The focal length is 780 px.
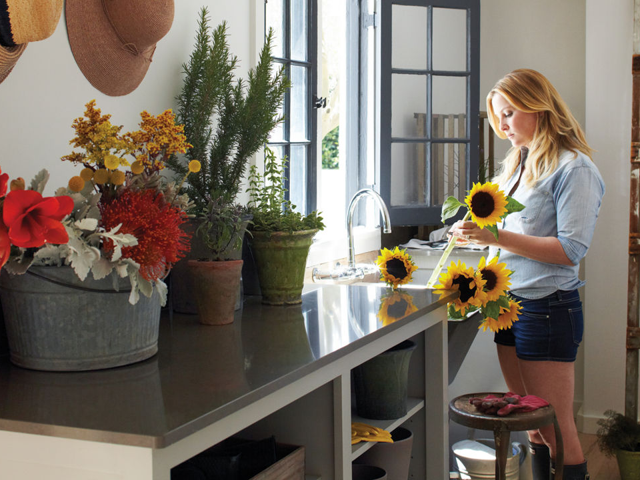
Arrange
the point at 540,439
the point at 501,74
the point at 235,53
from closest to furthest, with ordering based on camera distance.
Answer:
1. the point at 235,53
2. the point at 540,439
3. the point at 501,74

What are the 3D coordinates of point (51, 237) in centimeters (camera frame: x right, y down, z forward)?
(-38, 0, 111)

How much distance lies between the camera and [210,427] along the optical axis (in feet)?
3.69

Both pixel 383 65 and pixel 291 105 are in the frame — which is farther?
pixel 383 65

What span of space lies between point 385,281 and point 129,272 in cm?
118

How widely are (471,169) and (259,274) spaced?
93.5 inches

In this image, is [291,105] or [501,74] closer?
[291,105]

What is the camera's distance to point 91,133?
4.41 feet

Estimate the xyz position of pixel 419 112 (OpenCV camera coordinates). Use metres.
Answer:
(0.52, -0.67, 4.05)

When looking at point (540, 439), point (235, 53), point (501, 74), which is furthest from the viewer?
point (501, 74)

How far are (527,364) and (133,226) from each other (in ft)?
5.88

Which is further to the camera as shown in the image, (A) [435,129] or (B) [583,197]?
(A) [435,129]

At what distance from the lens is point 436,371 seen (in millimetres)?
2155

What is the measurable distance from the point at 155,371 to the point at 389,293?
1046 mm

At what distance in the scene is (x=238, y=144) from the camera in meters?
2.04

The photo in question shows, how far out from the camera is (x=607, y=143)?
4.02 m

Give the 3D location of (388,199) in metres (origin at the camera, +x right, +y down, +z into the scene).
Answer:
(0.35, -0.21, 3.98)

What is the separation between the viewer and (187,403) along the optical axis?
3.72 feet

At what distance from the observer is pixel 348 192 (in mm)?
3954

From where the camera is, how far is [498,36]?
467cm

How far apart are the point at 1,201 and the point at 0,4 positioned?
411mm

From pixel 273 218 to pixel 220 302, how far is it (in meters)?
0.34

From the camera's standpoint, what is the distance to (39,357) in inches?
51.7
